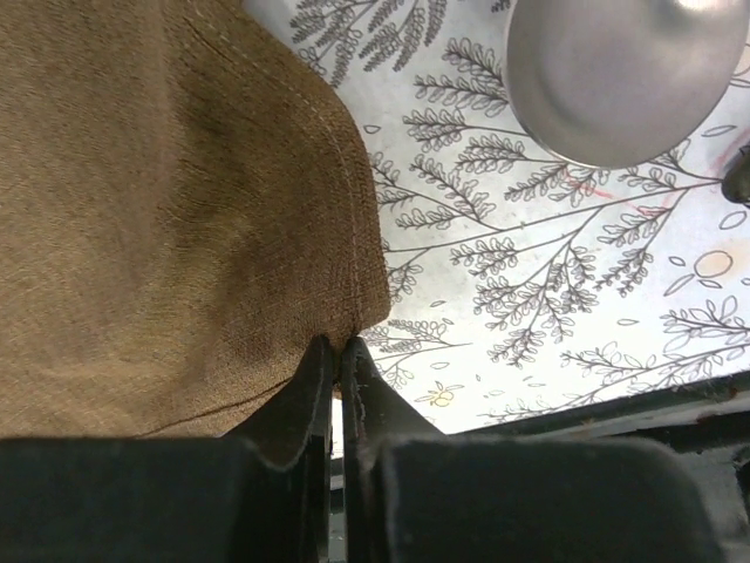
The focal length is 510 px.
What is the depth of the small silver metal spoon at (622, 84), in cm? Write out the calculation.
Real size ~ 4.7 cm
Endpoints: (505, 84), (728, 84)
Size in pixels = 728 - 505 = 223 px
Depth = focal length * real size / size in pixels = 510 * 4.7 / 223 = 10.7 cm
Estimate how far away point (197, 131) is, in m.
0.142
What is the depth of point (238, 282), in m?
0.172
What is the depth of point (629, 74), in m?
0.102
